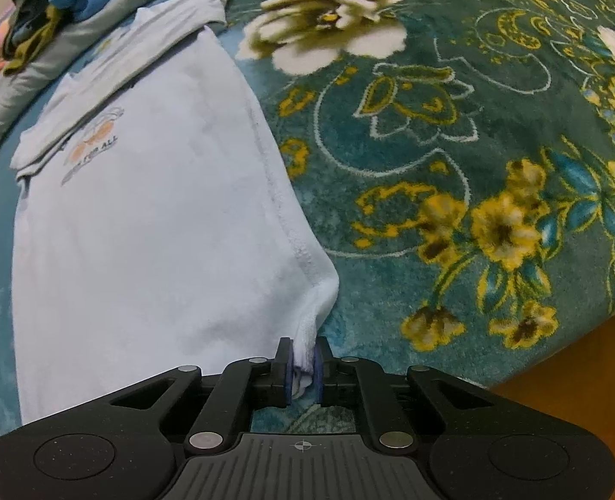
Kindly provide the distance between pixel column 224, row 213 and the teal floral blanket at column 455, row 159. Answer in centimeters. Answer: Around 14.0 centimeters.
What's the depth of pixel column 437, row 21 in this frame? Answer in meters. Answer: Around 0.195 meters.
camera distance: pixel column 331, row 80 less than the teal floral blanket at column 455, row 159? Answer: Nope.
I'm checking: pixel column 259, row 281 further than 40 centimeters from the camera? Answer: Nope.
